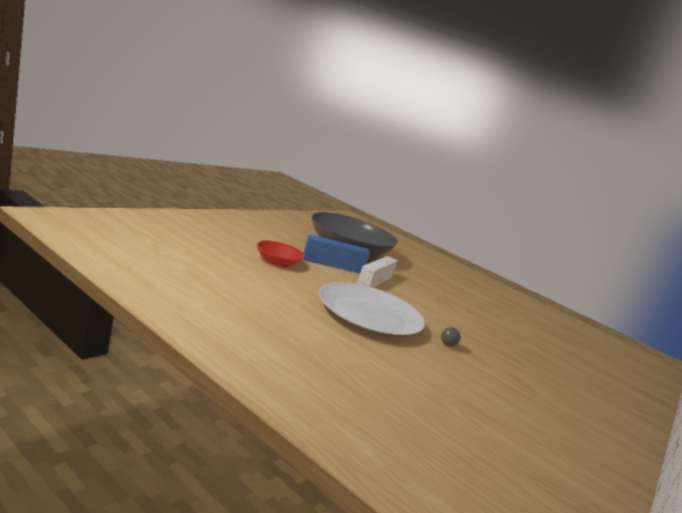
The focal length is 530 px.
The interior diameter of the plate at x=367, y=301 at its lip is 22 centimetres.
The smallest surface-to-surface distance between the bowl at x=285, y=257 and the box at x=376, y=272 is 13 centimetres.
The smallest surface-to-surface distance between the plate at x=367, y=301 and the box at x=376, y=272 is 4 centimetres.
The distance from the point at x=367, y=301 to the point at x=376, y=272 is 11 centimetres.
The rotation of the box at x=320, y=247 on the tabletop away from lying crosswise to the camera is 7 deg.
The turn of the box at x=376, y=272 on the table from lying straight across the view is 63 deg.
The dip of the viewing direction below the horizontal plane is 17 deg.
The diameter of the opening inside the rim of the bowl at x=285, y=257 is 10 centimetres.
